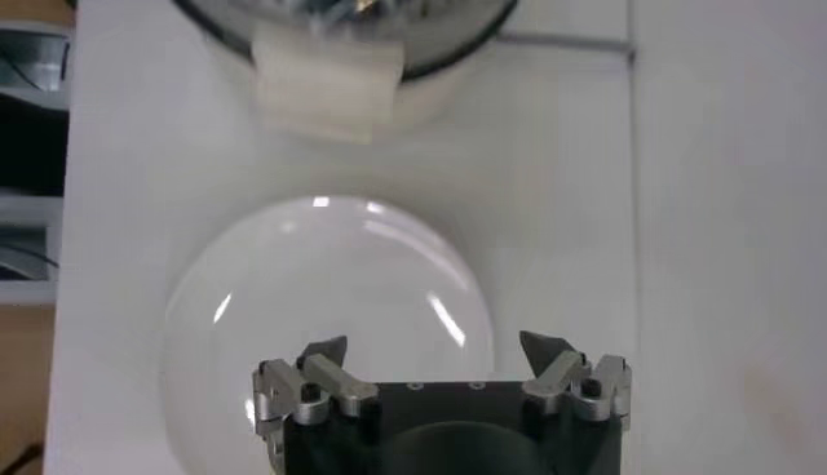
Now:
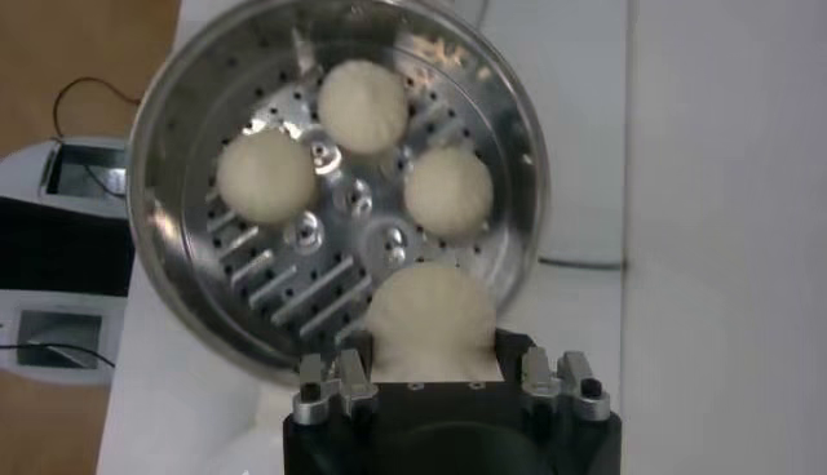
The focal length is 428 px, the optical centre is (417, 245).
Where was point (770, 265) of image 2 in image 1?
[776, 57]
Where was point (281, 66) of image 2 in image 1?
out of view
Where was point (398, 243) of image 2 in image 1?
out of view
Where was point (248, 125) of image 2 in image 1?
out of view
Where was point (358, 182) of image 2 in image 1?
out of view
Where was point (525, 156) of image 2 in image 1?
out of view
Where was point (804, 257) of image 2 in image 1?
[808, 49]
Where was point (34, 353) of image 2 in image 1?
out of view
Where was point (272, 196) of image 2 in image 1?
out of view
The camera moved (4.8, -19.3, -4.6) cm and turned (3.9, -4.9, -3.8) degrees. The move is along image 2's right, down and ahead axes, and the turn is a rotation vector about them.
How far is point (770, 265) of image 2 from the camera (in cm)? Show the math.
Match in image 1: (776, 57)
Lens distortion: small
Corrected for the turn = (776, 57) rotated by (-3.9, 4.9, 3.8) degrees = (844, 104)
Shift in y = 104 − 265 = -161 px
Pixels from centre = 104 − 245 = -141 px
Depth = (focal length × move down − pixels from centre × move ahead) ÷ shift = (428 × (-19.3) − (-141) × (-4.6)) ÷ (-161) = (-8260.4 − 648.6) ÷ (-161) = -8909 ÷ (-161) = 55.3 cm
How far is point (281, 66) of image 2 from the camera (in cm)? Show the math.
Match in image 1: out of view, so can't triangulate
Depth by eye ≈ 37.7 cm
